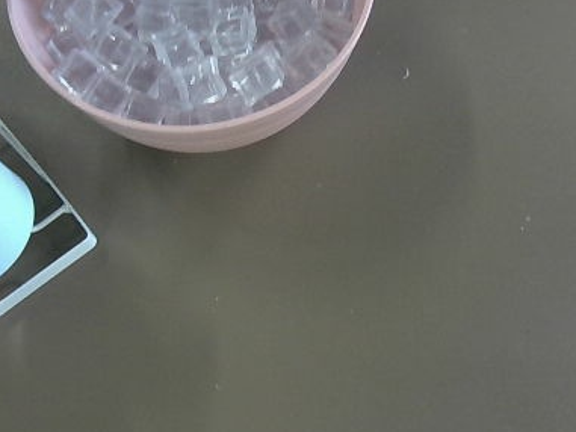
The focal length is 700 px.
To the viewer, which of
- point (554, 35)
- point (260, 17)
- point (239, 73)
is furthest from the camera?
point (554, 35)

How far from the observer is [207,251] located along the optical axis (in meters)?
0.421

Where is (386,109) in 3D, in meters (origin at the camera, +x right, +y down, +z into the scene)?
(0.062, -0.068, 0.451)

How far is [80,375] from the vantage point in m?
0.398

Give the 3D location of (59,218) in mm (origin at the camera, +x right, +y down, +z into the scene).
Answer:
(-139, 1, 425)

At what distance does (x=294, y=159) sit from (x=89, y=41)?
0.138 m

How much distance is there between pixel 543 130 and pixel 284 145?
162 millimetres

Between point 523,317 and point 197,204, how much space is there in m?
0.204

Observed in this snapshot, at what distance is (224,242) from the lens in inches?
16.66

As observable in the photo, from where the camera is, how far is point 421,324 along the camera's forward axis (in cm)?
40.5

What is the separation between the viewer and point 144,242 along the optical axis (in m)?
0.424

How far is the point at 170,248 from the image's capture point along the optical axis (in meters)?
0.422

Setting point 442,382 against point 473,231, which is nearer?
point 442,382

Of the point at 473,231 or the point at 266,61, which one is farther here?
the point at 473,231

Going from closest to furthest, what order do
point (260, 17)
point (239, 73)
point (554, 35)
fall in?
point (239, 73)
point (260, 17)
point (554, 35)

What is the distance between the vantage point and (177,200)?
433 mm

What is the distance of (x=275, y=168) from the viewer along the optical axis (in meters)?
0.439

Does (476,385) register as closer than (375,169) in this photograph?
Yes

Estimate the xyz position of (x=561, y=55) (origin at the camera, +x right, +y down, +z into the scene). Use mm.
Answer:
(177, -104, 462)

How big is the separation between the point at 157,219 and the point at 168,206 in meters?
0.011

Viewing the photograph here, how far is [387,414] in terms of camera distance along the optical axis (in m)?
0.388

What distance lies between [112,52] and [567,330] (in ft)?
0.993

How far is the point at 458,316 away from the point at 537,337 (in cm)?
4.5
